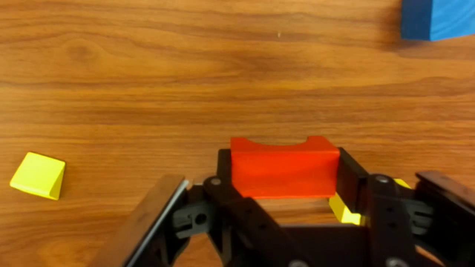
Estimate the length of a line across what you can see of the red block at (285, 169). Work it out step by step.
Actual size ≈ 3.0 cm
Edges: (285, 145), (286, 198)
Apparent size = √((286 − 285)² + (198 − 145)²) = 53 px
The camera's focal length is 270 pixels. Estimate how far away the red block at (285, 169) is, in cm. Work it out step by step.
Distance = focal length × actual size / apparent size = 270 × 3.0 / 53 = 15.3 cm
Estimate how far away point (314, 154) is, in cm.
15.0
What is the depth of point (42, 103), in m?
0.214
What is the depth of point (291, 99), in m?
0.219
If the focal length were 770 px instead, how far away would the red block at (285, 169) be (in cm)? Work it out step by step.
Distance = focal length × actual size / apparent size = 770 × 3.0 / 53 = 43.6 cm
